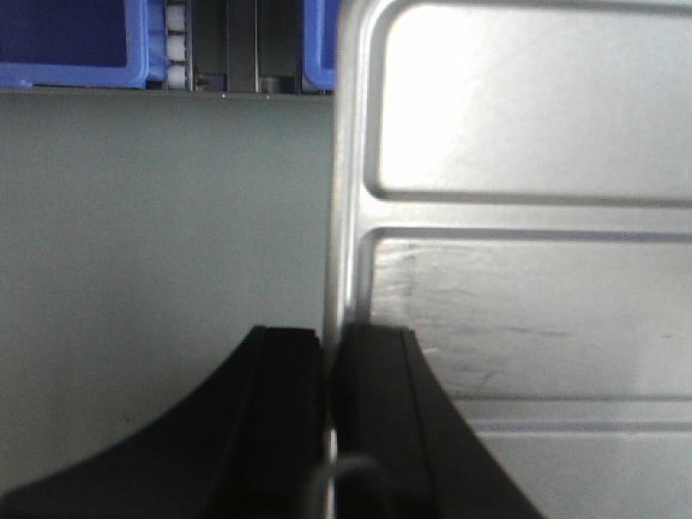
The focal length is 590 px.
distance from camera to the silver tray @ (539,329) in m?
0.135 meters
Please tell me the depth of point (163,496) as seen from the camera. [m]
0.059 meters
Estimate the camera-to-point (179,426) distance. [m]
0.077 meters
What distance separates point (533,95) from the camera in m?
0.121 meters
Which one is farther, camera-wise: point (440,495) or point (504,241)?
Point (504,241)
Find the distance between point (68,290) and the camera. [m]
0.915 meters
